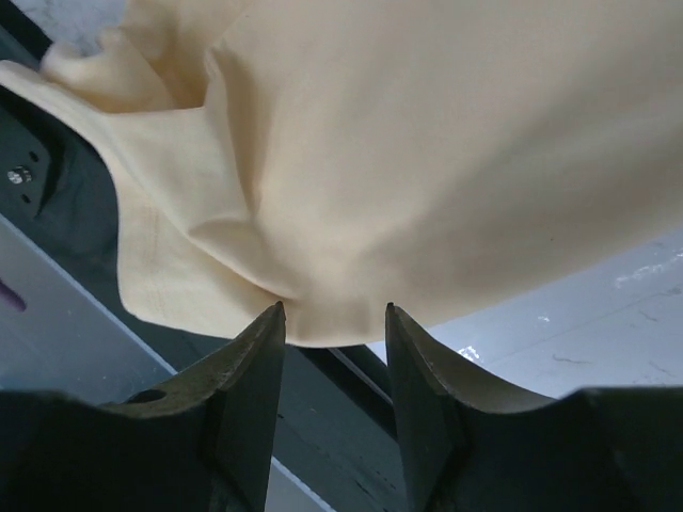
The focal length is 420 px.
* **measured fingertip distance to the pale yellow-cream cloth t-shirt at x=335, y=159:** 5.9 cm
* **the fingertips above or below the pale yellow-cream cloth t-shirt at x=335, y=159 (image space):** below
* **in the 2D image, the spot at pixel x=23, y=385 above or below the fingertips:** below
